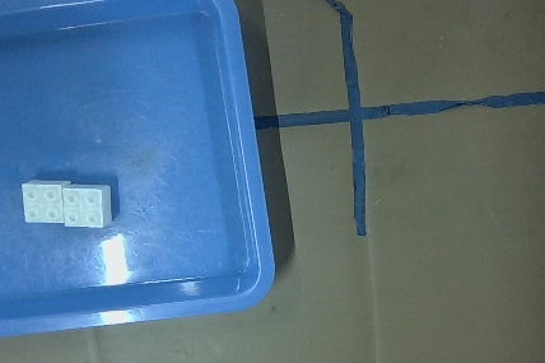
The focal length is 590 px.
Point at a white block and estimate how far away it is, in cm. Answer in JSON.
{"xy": [88, 208], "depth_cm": 47.7}
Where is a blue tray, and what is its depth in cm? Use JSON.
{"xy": [105, 83], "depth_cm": 47.5}
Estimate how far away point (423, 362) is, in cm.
52.0
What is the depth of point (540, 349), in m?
0.516
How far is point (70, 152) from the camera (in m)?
0.487
